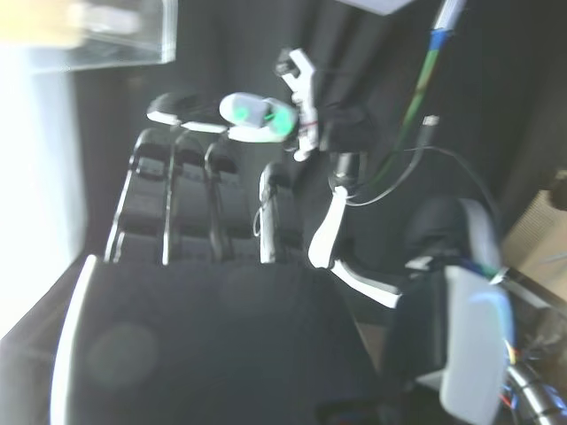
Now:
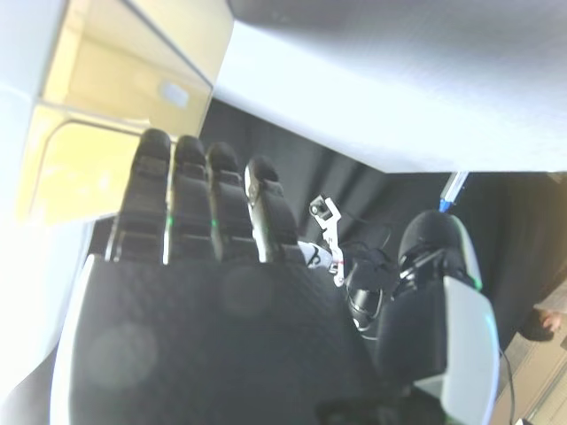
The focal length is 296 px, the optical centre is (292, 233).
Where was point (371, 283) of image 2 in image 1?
[350, 144]
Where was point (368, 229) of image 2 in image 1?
[369, 92]
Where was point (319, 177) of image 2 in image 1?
[307, 32]
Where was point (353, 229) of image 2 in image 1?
[352, 94]
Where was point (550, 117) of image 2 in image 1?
out of view
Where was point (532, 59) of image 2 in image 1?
out of view
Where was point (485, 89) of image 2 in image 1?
out of view
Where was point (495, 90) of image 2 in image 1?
out of view
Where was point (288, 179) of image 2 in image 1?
[270, 39]
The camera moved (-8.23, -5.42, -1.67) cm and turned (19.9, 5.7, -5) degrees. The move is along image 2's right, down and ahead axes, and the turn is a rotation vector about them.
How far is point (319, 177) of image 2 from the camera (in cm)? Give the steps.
Match in image 1: (307, 32)
Lens distortion: small
Corrected for the turn = (307, 32) rotated by (-19.9, -5.7, 5) degrees = (288, 158)
Shift in x = 288 − 319 = -31 px
Pixels from centre = 288 − 292 = -4 px
Depth = (focal length × move right − pixels from centre × move ahead) ÷ shift = (296 × (-8.23) − (-4) × (-1.67)) ÷ (-31) = (-2436.08 − 6.68) ÷ (-31) = -2442.76 ÷ (-31) = 78.8 cm
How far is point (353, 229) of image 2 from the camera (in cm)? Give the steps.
Match in image 1: (352, 94)
Lens distortion: small
Corrected for the turn = (352, 94) rotated by (-19.9, -5.7, 5) degrees = (324, 211)
Shift in x = 324 − 353 = -29 px
Pixels from centre = 324 − 292 = 32 px
Depth = (focal length × move right − pixels from centre × move ahead) ÷ shift = (296 × (-8.23) − 32 × (-1.67)) ÷ (-29) = (-2436.08 − (-53.44)) ÷ (-29) = -2382.64 ÷ (-29) = 82.2 cm
